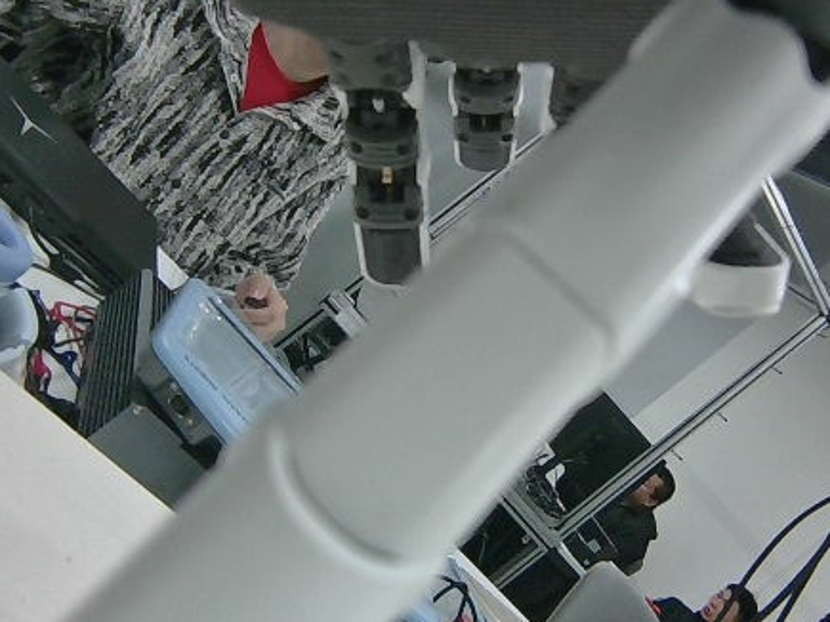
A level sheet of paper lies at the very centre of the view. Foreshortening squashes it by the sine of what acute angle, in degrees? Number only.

5

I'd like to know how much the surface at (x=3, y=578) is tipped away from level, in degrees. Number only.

0

